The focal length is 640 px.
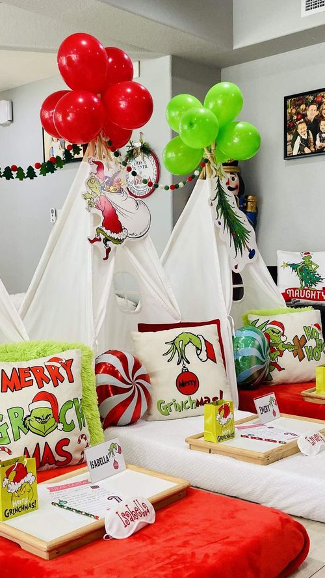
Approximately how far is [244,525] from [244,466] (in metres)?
0.57

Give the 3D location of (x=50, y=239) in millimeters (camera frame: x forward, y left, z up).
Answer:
(3408, 599, 262)

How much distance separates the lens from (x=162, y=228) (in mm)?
6075

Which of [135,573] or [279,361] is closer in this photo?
[135,573]

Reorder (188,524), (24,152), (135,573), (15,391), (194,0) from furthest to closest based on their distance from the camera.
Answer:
(24,152) > (194,0) > (15,391) > (188,524) > (135,573)

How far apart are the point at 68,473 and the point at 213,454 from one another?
66 cm

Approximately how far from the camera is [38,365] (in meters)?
2.56

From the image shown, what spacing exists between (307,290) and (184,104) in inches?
91.0

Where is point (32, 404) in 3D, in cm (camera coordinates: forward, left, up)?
(244, 50, -44)

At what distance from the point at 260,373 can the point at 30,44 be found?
3500 mm

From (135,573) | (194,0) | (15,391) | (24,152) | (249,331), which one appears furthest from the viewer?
(24,152)

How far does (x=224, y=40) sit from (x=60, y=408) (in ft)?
14.0

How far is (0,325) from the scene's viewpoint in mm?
2909

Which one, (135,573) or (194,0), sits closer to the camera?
(135,573)

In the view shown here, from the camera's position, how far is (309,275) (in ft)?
18.3

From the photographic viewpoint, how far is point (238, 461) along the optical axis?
263 centimetres

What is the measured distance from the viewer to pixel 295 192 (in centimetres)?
600

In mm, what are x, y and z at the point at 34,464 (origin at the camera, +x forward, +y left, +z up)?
(2061, 418, -570)

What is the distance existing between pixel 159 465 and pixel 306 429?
2.21ft

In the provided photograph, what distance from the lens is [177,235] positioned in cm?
414

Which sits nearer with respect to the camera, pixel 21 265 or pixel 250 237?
pixel 250 237

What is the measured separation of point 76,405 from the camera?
2.56 m

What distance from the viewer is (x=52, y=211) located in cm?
714
